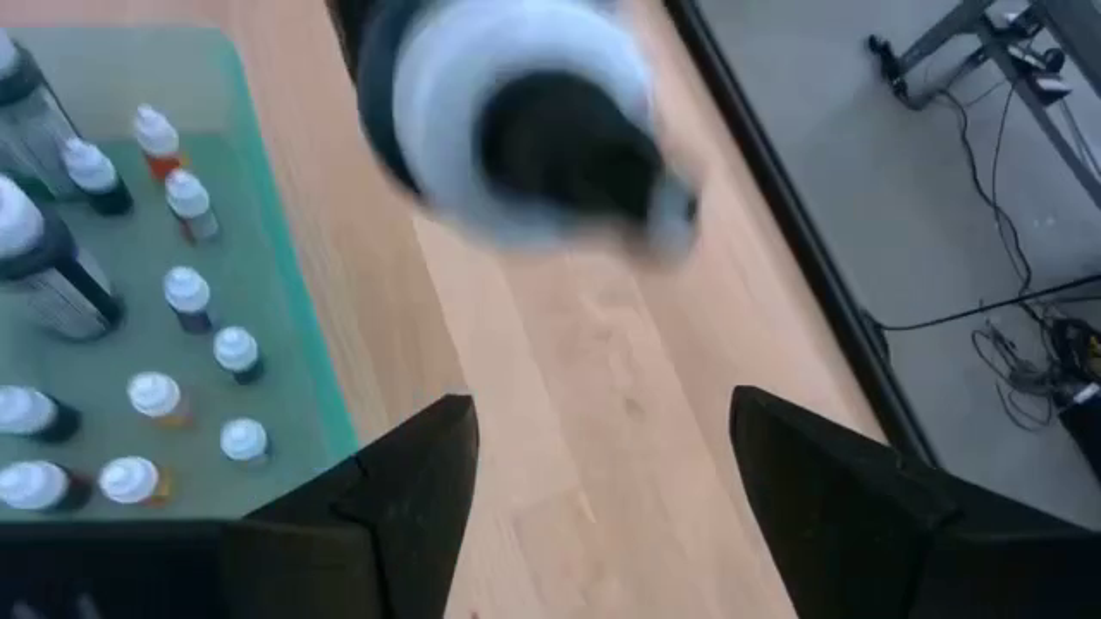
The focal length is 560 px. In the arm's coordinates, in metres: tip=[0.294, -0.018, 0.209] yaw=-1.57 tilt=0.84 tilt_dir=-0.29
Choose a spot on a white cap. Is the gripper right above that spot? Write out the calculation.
White cap: at (128, 475)
Going straight down, the gripper lands at: (449, 507)
Gap right in the picture ≈ -0.133 m
Gap up in the picture ≈ 0.003 m
Picture right, in the arm's axes = (cos(yaw), sin(yaw)) = (cos(-1.57), sin(-1.57)) = (0.001, -1.000)
Picture up, in the arm's axes = (-sin(yaw), cos(yaw)) = (1.000, 0.001)
Move = gap right × picture right + gap up × picture up = -0.133 × (0.001, -1.000) + 0.003 × (1.000, 0.001) = (0.003, 0.133) m
Goal = tip + move = (0.294, -0.018) + (0.003, 0.133) = (0.297, 0.115) m
Distance to move = √(0.003² + 0.133²) = 0.133 m
Lined up (within 0.02 m)? 0.133 ≥ 0.02, so no
